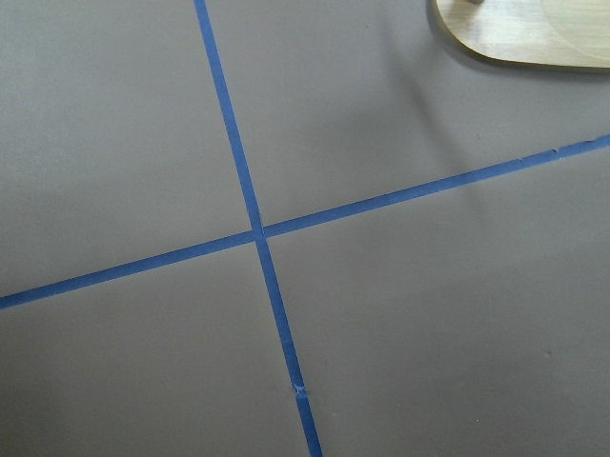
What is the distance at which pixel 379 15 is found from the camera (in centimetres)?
39.7

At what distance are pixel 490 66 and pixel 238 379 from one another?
346mm

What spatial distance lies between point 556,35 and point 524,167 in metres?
0.121

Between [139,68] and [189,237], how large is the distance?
159mm

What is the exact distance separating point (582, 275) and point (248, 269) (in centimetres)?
28.1

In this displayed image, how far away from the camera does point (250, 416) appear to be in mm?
360

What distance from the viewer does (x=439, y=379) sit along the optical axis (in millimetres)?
363

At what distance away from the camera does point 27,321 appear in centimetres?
37.0

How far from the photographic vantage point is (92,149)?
0.386 meters

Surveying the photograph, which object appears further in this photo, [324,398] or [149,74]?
[149,74]

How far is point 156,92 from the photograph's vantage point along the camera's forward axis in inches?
15.39

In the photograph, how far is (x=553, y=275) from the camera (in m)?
0.371

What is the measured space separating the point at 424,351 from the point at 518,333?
0.080 meters

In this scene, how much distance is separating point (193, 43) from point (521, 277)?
350 mm

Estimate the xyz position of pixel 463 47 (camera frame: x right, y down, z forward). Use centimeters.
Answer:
(14.0, -16.3, 39.3)

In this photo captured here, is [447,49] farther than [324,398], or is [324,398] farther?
[447,49]

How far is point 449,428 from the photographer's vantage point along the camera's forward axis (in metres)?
0.358

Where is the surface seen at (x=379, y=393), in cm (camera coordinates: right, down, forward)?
(6.1, 13.3, 36.2)

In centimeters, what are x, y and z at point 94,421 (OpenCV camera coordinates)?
(-17.2, 15.5, 36.0)

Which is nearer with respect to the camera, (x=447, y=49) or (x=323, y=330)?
(x=323, y=330)

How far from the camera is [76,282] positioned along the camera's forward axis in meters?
0.373
